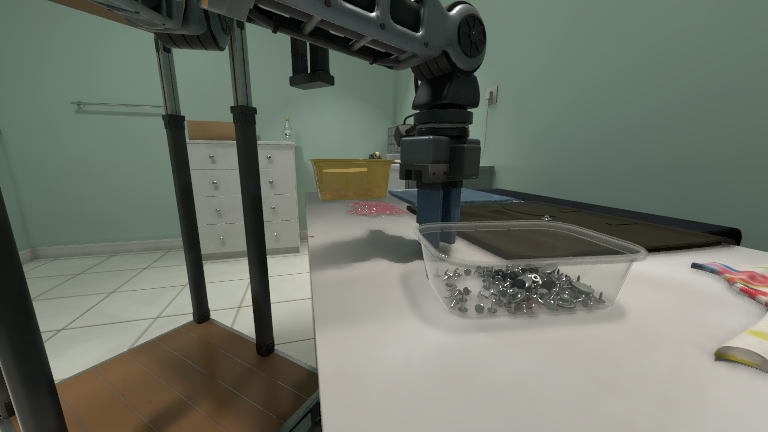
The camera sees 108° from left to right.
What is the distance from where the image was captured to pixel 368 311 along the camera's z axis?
23.7 cm

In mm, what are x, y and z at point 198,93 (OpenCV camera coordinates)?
(-1574, -1039, 2404)

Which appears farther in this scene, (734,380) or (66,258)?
(66,258)

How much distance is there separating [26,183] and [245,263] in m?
1.809

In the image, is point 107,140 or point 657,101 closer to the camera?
point 657,101

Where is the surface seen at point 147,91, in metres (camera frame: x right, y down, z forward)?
(-1.926, -1.014, 2.307)

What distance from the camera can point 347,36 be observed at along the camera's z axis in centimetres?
26.7

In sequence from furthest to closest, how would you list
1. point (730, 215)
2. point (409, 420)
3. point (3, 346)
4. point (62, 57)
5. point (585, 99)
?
point (62, 57) > point (585, 99) > point (730, 215) > point (3, 346) > point (409, 420)

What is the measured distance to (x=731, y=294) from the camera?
0.270 m

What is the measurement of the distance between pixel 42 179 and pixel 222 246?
1493 millimetres

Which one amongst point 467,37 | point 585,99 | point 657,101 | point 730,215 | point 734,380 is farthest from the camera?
point 585,99

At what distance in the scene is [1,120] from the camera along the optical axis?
2.106 metres

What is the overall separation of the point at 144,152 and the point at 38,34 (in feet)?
3.248

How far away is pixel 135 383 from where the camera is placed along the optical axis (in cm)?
89.3

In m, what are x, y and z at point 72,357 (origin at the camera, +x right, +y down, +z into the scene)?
(-1.326, 0.602, 1.206)

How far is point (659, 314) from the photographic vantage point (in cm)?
23.5

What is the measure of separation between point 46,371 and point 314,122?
2.462m

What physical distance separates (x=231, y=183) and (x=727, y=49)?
2.530m

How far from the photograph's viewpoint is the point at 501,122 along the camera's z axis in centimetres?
140.2

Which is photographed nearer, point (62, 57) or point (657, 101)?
point (657, 101)

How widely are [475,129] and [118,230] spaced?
2.998 meters

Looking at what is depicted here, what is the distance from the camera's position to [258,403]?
2.703 ft

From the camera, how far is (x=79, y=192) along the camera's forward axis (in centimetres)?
231.9
